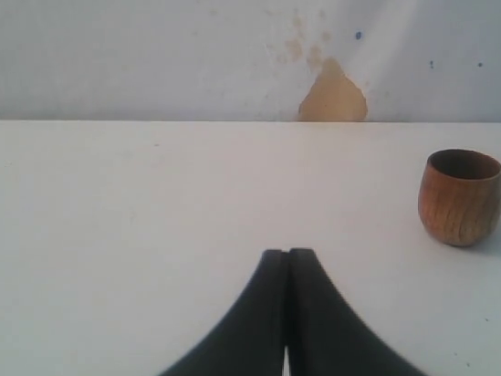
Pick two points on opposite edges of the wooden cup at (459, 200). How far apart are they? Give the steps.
True size ≈ 8.2 cm
Edges: (456, 246), (463, 150)
Size in pixels = √((463 − 456)² + (246 − 150)²) = 96 px
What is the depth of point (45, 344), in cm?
30.1
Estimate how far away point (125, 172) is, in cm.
52.1
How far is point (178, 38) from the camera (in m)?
0.634
